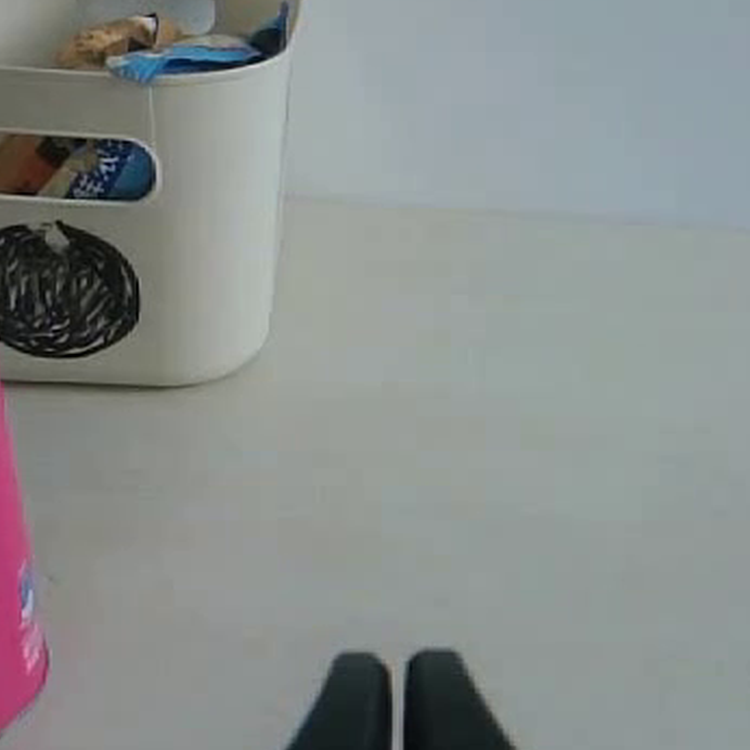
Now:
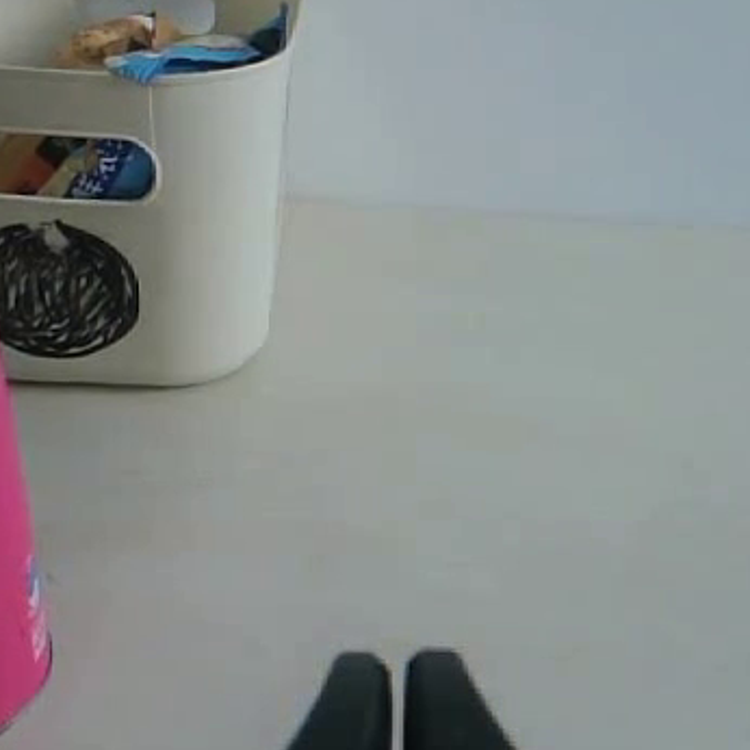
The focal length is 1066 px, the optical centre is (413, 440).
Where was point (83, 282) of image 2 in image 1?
[84, 283]
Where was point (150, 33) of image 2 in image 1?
[151, 34]
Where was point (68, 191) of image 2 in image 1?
[69, 192]
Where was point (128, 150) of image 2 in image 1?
[129, 151]
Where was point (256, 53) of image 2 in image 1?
[257, 53]
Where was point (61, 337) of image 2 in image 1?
[62, 337]
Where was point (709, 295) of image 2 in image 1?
[717, 295]
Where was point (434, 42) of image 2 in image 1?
[440, 39]
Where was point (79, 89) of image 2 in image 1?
[78, 90]
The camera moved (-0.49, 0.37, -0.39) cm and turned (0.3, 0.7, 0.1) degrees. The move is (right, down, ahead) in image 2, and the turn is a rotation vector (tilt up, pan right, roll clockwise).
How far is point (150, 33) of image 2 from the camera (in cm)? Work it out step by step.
Same point in image 1: (151, 34)
Lens distortion: small
Without the rotation = (151, 34) rotated by (-0.3, -0.7, -0.1) degrees = (137, 40)
Disparity in x = 137 - 150 = -13 px
Pixels from centre = 137 - 413 = -276 px
Depth = (focal length · move right - pixels from centre · move ahead) / disparity = (1066 · (-0.49) - (-276) · (-0.39)) / (-13) = (-522.34 - 107.64) / (-13) = -629.98 / (-13) = 48.5 cm
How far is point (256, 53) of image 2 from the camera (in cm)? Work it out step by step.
Same point in image 1: (257, 53)
Lens distortion: small
Without the rotation = (257, 53) rotated by (-0.3, -0.7, -0.1) degrees = (243, 59)
Disparity in x = 243 - 256 = -13 px
Pixels from centre = 243 - 413 = -170 px
Depth = (focal length · move right - pixels from centre · move ahead) / disparity = (1066 · (-0.49) - (-170) · (-0.39)) / (-13) = (-522.34 - 66.3) / (-13) = -588.64 / (-13) = 45.3 cm
